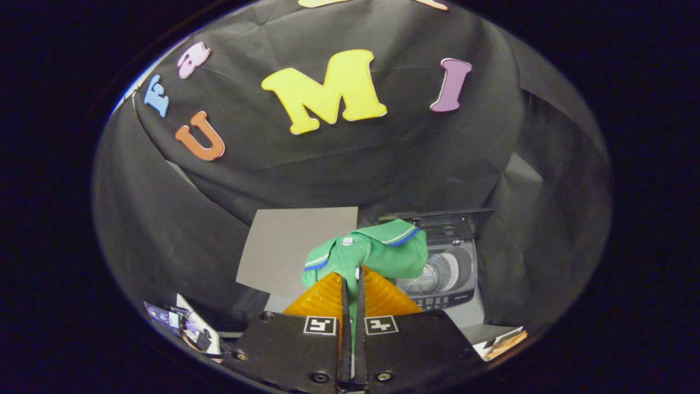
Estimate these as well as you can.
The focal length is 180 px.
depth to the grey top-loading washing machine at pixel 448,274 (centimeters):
58.5
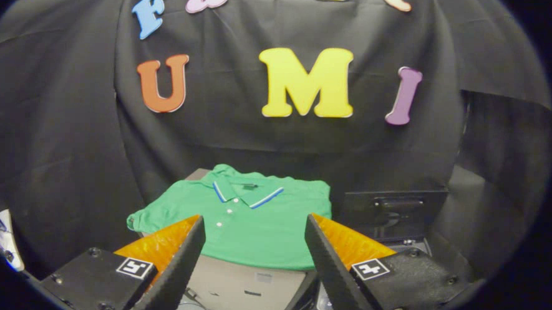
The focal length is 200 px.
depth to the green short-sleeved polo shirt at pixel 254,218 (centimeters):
36.6
